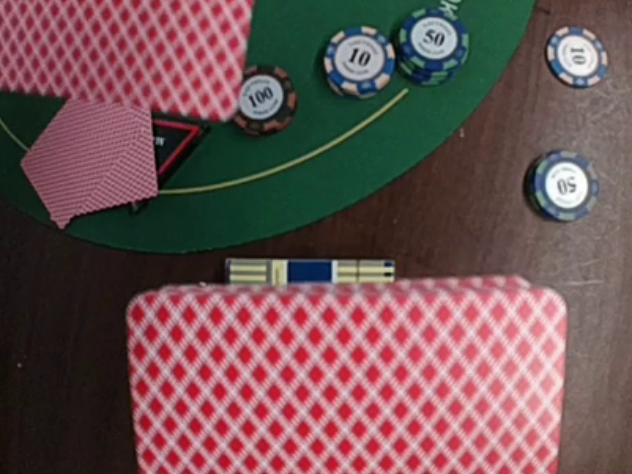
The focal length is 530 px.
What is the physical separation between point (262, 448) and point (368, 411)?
16 mm

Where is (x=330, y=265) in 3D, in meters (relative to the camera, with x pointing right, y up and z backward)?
(0.007, -0.015, -0.280)

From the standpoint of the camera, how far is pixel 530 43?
29.0 centimetres

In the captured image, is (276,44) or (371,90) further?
(276,44)

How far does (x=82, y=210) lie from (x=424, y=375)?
295mm

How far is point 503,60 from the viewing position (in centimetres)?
28.9

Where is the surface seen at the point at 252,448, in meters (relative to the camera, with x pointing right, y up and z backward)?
(-0.009, -0.030, -0.071)

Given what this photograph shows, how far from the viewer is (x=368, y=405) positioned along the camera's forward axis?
70 mm

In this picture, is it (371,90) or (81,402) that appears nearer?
(371,90)

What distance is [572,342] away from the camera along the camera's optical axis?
0.913 feet

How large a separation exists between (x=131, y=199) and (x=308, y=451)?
26.2 cm

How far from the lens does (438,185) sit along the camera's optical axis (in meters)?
0.293

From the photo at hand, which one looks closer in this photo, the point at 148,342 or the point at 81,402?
the point at 148,342

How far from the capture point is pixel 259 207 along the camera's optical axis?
11.97 inches

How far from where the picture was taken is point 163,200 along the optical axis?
0.312 meters

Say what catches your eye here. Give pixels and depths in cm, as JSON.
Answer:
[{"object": "pink-backed card", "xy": [350, 440], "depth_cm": 7.0}]

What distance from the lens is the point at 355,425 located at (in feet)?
0.231

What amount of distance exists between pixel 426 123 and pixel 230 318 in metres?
0.247
